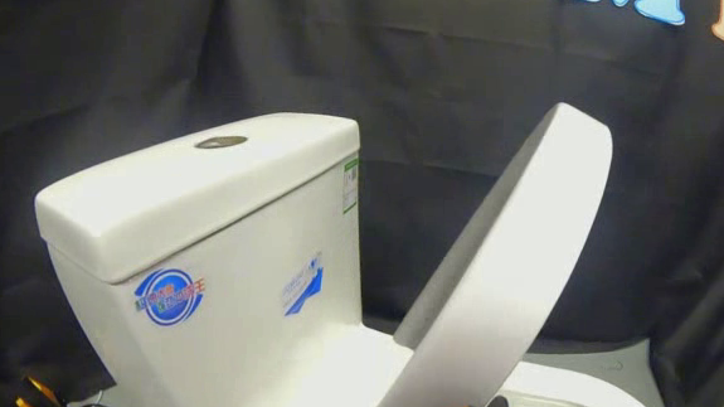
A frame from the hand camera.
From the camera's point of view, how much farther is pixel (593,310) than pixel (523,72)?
13.6cm.
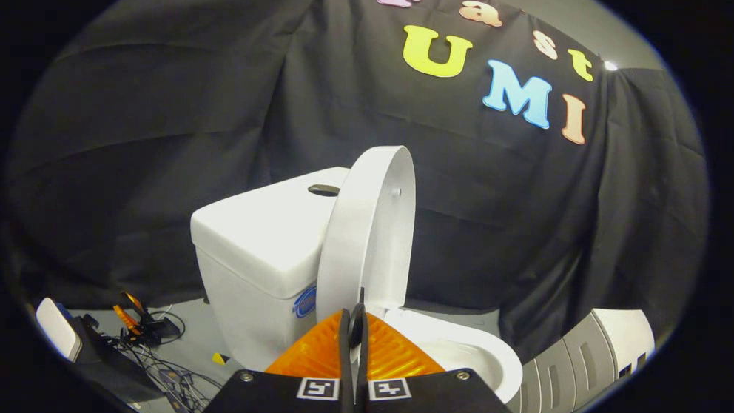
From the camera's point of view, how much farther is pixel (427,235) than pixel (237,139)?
17.8cm.
